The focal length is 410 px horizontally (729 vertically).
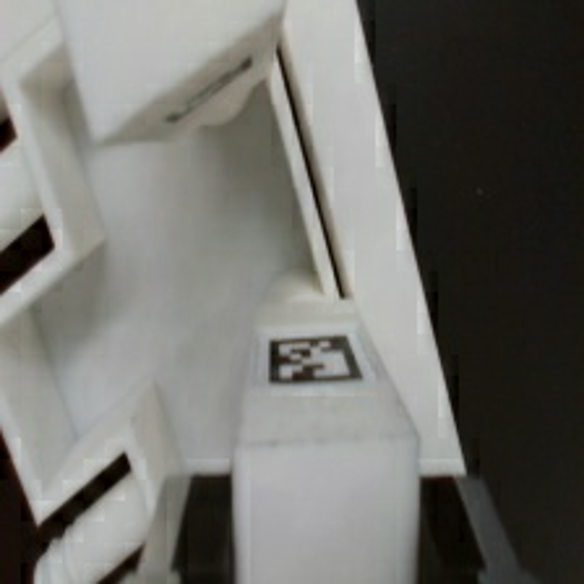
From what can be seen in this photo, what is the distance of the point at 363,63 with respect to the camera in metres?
0.12

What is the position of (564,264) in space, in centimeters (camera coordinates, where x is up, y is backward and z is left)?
(0.5, -16.1, -10.5)

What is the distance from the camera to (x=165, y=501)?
0.08 metres

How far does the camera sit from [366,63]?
0.393 feet

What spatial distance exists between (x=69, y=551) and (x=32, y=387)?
3.4 centimetres

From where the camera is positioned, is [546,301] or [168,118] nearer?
[168,118]

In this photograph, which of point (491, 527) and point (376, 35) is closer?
point (491, 527)

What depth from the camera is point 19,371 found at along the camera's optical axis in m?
0.13

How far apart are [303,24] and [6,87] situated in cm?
8.5

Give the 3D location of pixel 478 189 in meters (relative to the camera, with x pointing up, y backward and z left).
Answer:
(0.021, -0.156, -0.069)

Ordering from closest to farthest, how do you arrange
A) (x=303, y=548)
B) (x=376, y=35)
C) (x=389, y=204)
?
(x=303, y=548) < (x=389, y=204) < (x=376, y=35)

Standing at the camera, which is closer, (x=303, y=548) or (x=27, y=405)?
(x=303, y=548)

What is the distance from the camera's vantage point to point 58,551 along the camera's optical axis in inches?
5.58

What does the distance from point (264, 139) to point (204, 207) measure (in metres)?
0.03

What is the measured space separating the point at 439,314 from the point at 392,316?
0.04 metres

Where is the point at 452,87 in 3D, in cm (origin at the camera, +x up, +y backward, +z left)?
(4.1, -15.1, -5.7)

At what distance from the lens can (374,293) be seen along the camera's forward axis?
127 mm

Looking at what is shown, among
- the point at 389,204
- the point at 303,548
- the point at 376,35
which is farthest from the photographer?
the point at 376,35

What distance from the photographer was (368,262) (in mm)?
126

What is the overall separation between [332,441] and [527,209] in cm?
13.1

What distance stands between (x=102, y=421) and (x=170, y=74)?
0.11m

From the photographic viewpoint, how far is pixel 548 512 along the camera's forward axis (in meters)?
0.17

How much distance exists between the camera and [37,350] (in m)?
0.14
